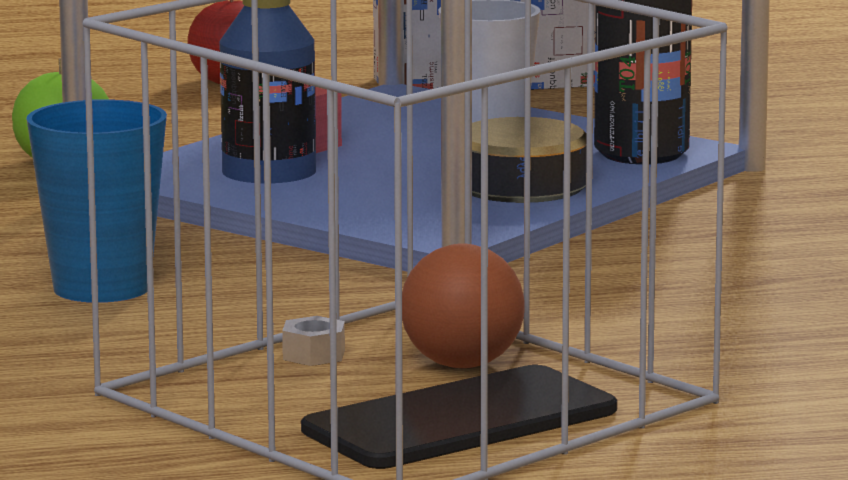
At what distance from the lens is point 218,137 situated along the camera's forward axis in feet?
7.452

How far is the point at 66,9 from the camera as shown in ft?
7.009

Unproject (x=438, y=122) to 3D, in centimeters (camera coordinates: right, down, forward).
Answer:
(1.0, -7.9, 230.8)

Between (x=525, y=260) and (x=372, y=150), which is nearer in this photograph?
(x=525, y=260)

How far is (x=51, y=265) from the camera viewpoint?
1979 millimetres

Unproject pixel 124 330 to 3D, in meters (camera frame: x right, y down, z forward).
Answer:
(-0.167, 0.050, 1.918)

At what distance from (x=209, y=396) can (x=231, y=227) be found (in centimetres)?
37.6

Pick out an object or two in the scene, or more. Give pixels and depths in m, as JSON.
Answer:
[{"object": "can", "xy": [541, 159], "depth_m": 2.106}, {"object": "cup", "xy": [112, 194], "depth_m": 1.944}]

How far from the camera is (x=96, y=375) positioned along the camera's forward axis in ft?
5.928

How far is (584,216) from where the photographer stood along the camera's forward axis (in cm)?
209.9

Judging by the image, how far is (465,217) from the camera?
190.8 centimetres

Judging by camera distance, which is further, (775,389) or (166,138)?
(166,138)

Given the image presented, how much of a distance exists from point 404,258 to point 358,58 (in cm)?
54.5

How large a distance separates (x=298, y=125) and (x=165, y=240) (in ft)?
0.415

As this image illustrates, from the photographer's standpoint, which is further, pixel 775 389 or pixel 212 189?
pixel 212 189

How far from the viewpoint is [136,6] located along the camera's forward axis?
8.933 ft

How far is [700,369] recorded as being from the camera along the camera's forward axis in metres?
1.849

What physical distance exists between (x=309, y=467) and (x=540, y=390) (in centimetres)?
15.8
